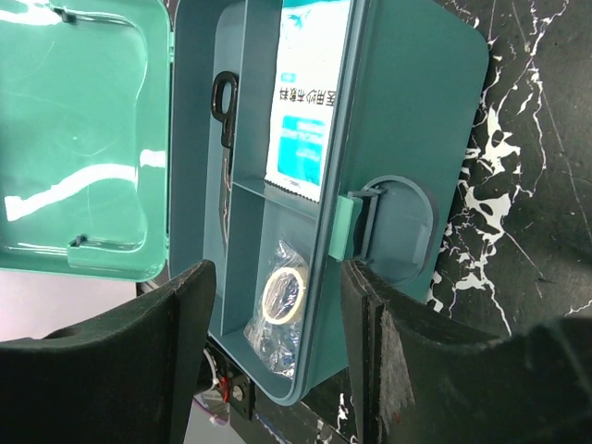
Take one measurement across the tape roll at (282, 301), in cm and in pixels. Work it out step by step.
Physical size ~ 3.1 cm
Edge pixels: (280, 324), (287, 267)
Size in pixels = sqrt((287 - 280)**2 + (324 - 267)**2) = 57 px
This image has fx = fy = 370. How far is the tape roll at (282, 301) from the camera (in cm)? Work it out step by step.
Distance = focal length * physical size / size in pixels = 370 * 3.1 / 57 = 20.1 cm
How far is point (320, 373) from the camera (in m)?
0.187
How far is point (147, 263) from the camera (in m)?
0.301
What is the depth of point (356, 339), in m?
0.111
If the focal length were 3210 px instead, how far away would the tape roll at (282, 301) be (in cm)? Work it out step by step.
Distance = focal length * physical size / size in pixels = 3210 * 3.1 / 57 = 174.6 cm
